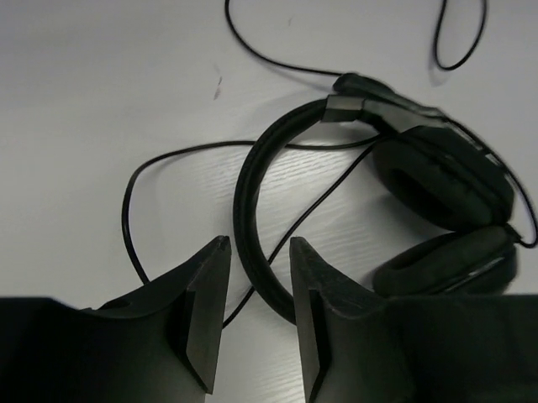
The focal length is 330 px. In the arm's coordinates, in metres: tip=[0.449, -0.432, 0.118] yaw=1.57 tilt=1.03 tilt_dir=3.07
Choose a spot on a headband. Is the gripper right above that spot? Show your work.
Headband: pixel (252, 168)
Spot straight below the gripper: (250, 245)
Offset right in the image ≈ 0.001 m
Offset up in the image ≈ 0.048 m
Image right, in the arm's axes = (cos(yaw), sin(yaw)) = (cos(1.57), sin(1.57)) = (0.001, 1.000)
Image up, in the arm's axes = (-sin(yaw), cos(yaw)) = (-1.000, 0.001)
Move = offset right × image right + offset up × image up = 0.001 × (0.001, 1.000) + 0.048 × (-1.000, 0.001) = (-0.048, 0.001) m
Target = tip + move = (0.449, -0.432) + (-0.048, 0.001) = (0.401, -0.431) m
Length of the move = √((-0.048)² + 0.001²) = 0.048 m
Lined up (within 0.02 m)? 0.048 ≥ 0.02, so no
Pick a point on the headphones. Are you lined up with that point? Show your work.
Headphones: pixel (441, 180)
Spot straight below the gripper: (250, 245)
Offset right in the image ≈ 0.107 m
Offset up in the image ≈ 0.034 m
Image right, in the arm's axes = (cos(yaw), sin(yaw)) = (cos(1.57), sin(1.57)) = (0.001, 1.000)
Image up, in the arm's axes = (-sin(yaw), cos(yaw)) = (-1.000, 0.001)
Move = offset right × image right + offset up × image up = 0.107 × (0.001, 1.000) + 0.034 × (-1.000, 0.001) = (-0.034, 0.107) m
Target = tip + move = (0.449, -0.432) + (-0.034, 0.107) = (0.415, -0.325) m
Length of the move = √((-0.034)² + 0.107²) = 0.112 m
Lined up (within 0.02 m)? 0.112 ≥ 0.02, so no
